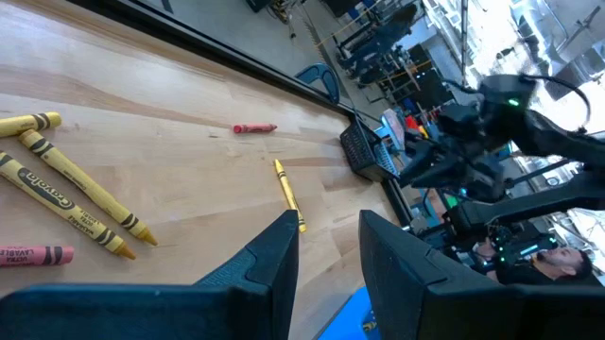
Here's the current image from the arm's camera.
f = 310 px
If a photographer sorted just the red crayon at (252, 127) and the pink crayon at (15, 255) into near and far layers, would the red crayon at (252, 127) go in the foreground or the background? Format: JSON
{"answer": "the background"}
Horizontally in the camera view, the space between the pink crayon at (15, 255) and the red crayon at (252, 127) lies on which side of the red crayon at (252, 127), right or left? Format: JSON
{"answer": "left"}
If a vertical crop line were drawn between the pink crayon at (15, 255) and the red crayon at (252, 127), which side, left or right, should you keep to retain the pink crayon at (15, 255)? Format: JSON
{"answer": "left"}
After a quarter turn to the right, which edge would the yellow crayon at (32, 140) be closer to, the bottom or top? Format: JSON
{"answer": "top"}
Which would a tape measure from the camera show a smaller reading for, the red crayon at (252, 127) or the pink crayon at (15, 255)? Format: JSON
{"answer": "the pink crayon"}
